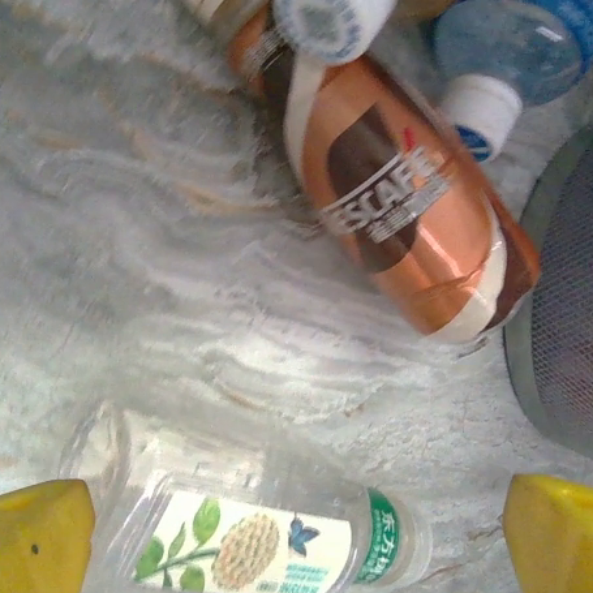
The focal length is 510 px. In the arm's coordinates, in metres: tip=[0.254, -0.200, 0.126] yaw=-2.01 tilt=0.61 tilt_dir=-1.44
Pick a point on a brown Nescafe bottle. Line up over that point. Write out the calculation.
Brown Nescafe bottle: at (394, 185)
Spot straight below the gripper: (144, 374)
Gap right in the picture ≈ 0.070 m
Gap up in the picture ≈ 0.066 m
Picture right, in the arm's axes = (cos(yaw), sin(yaw)) = (cos(-2.01), sin(-2.01)) = (-0.425, -0.905)
Picture up, in the arm's axes = (-sin(yaw), cos(yaw)) = (0.905, -0.425)
Move = gap right * picture right + gap up * picture up = 0.070 * (-0.425, -0.905) + 0.066 * (0.905, -0.425) = (0.030, -0.091) m
New position = tip + move = (0.254, -0.200) + (0.030, -0.091) = (0.284, -0.291) m
Length of the move = sqrt(0.030^2 + (-0.091)^2) = 0.096 m
Lined up before moving (within 0.02 m)? 0.096 >= 0.02, so no
